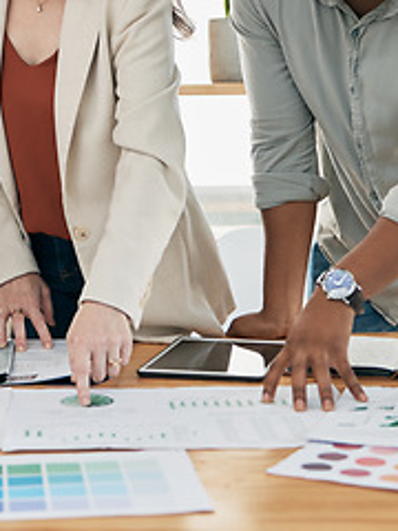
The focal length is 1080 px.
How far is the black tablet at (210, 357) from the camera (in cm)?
145.4
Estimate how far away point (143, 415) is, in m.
1.138
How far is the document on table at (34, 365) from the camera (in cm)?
143.8
